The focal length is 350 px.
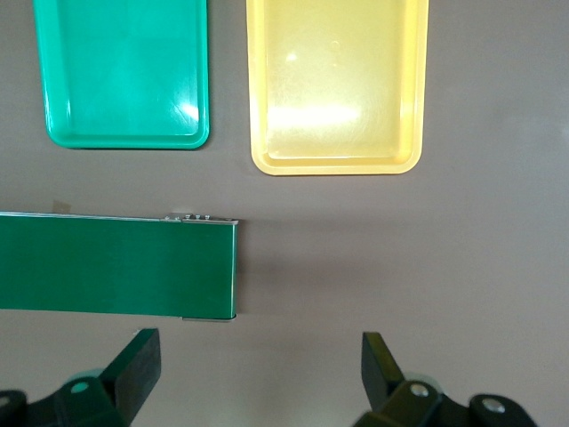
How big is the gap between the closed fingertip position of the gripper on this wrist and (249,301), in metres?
0.447

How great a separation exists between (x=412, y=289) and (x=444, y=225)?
0.402ft

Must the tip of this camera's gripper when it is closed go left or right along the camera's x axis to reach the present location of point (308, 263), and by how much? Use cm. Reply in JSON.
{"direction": "right", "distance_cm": 4.7}

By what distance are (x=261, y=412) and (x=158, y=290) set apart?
31.2 centimetres

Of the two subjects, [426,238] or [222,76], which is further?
[426,238]

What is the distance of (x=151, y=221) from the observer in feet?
1.662

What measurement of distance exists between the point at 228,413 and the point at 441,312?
0.430 metres

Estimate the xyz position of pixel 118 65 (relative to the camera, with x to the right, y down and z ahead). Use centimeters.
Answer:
(-26.4, -23.4, 53.5)

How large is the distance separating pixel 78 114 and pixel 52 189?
0.435 ft

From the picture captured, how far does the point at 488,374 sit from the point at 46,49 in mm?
919

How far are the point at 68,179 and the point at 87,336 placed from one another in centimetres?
28.0

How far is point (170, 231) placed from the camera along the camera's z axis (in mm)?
510

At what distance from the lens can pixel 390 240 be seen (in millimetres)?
581

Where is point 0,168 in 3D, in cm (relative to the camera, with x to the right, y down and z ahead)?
(-47.1, -7.6, 56.1)

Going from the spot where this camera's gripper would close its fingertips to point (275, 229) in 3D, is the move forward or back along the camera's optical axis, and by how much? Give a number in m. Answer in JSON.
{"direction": "forward", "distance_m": 0.414}

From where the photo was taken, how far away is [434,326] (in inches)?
23.89

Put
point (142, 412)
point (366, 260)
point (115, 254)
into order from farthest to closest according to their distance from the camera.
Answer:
point (142, 412)
point (366, 260)
point (115, 254)

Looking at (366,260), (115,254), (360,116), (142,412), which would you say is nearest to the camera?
(115,254)

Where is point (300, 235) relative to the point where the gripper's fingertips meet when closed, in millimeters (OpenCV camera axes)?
(33, -26, 415)

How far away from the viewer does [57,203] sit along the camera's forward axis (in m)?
0.570

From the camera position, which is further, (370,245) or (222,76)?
(370,245)

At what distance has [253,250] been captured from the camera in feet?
1.913

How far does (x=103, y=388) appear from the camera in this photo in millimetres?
110

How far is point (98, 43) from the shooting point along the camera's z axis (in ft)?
1.739

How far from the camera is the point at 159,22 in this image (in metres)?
0.525

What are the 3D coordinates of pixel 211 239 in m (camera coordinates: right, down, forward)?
(-0.113, 0.037, 0.514)
